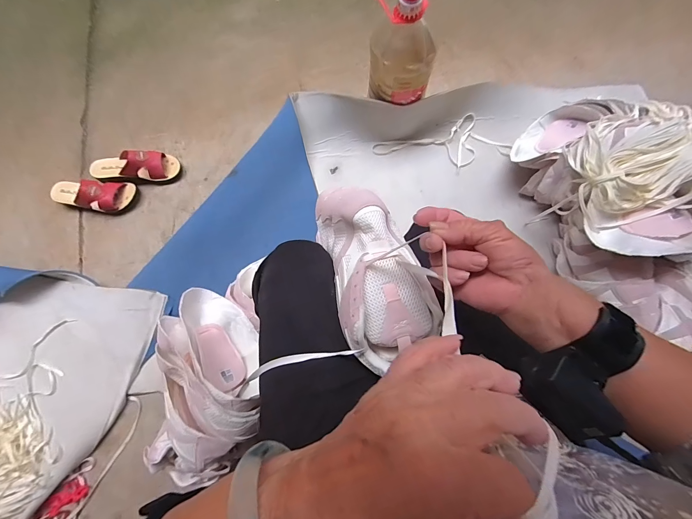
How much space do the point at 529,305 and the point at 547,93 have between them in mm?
989

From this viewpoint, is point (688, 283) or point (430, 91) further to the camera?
point (430, 91)

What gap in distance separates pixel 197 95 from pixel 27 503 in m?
1.060

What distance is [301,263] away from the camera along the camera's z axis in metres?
0.400

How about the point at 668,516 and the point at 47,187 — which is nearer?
the point at 668,516

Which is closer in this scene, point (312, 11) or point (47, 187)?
point (47, 187)

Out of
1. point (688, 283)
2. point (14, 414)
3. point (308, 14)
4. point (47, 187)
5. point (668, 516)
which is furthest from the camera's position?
point (308, 14)

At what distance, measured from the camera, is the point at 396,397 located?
0.147 metres

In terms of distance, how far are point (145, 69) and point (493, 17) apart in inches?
45.56

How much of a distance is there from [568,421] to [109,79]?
1.350 m

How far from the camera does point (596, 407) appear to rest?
23.9 centimetres

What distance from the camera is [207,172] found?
35.06 inches

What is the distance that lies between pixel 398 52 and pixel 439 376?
72.0cm

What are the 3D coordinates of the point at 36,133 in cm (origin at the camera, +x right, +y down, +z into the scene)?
(-89.6, -36.6, 91.6)

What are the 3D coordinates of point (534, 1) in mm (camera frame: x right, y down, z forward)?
(597, -817, 1002)

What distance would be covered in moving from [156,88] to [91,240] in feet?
1.638

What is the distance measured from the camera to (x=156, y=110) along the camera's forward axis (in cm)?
95.1

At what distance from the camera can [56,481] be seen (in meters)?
0.680

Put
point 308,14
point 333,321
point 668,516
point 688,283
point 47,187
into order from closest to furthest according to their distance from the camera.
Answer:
1. point 668,516
2. point 333,321
3. point 688,283
4. point 47,187
5. point 308,14

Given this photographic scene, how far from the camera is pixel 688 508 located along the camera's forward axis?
0.181 m

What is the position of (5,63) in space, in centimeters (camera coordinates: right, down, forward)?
(-116.3, -66.8, 107.8)

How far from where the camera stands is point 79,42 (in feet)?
3.613

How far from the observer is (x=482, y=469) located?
121 mm
